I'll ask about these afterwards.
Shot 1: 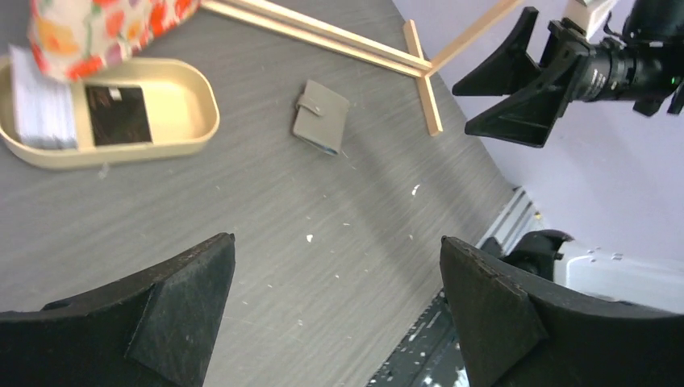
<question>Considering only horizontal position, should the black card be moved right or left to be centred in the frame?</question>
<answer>Right.</answer>
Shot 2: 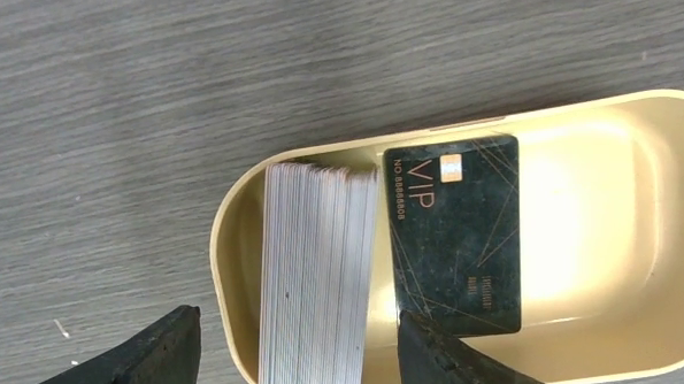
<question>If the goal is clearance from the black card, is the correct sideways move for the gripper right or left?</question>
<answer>Left.</answer>
